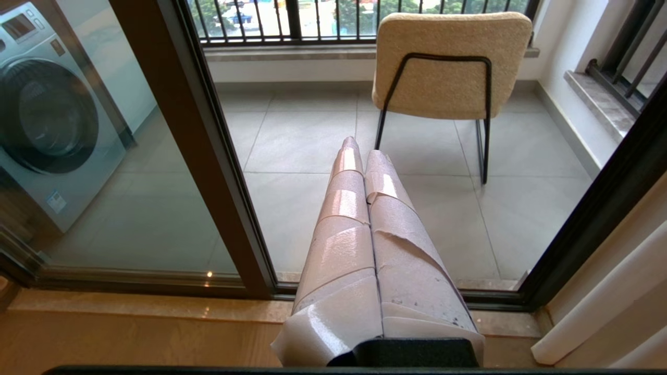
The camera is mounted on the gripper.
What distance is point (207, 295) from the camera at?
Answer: 51.5 in.
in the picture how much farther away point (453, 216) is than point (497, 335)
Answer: 16.2 in.
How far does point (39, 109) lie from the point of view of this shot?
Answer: 28.9 in.
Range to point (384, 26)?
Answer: 49.0 in.
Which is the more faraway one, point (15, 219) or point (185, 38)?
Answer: Point (15, 219).
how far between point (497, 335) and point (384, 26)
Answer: 46.8 in.
